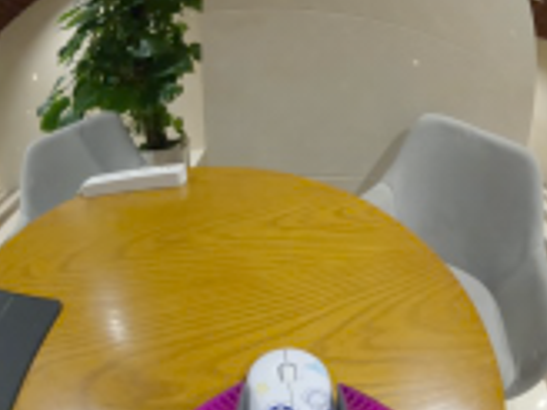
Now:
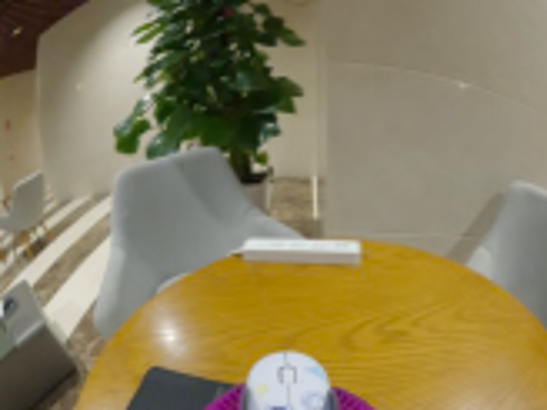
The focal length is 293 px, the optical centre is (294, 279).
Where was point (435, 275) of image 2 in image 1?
[268, 188]
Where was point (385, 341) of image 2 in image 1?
[161, 251]
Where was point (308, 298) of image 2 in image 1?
[113, 219]
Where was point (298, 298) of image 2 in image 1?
[105, 220]
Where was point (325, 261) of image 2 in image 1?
[149, 187]
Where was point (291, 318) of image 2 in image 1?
[89, 238]
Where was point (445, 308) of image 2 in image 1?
[260, 217]
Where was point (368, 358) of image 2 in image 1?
[133, 267]
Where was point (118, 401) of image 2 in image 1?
out of view
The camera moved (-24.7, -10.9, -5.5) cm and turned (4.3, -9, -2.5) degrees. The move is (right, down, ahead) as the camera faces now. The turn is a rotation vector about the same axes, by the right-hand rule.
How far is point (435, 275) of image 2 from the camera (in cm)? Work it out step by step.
Same point in image 1: (268, 188)
Lens distortion: too large to triangulate
Estimated depth ≈ 54.5 cm
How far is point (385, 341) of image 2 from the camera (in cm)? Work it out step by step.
Same point in image 1: (161, 251)
Lens distortion: too large to triangulate
Estimated depth ≈ 41.8 cm
